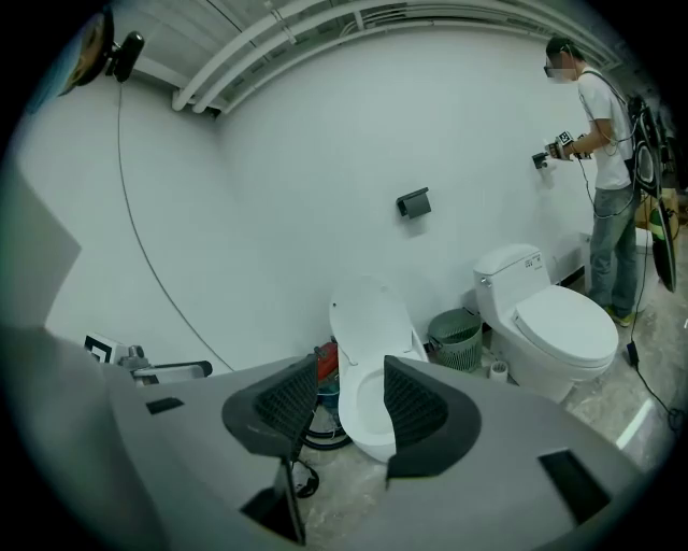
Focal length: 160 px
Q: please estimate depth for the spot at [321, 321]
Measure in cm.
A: Estimated at 123.6 cm.
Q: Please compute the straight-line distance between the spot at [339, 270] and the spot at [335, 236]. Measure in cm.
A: Straight line: 23.3 cm.
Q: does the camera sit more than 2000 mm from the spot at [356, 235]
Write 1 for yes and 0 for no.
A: 0
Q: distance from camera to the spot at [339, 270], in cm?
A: 110.3 cm, roughly.
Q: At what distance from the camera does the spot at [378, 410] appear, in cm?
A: About 60.6 cm from the camera.
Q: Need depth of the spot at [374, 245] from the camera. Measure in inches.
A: Depth: 40.0 in.
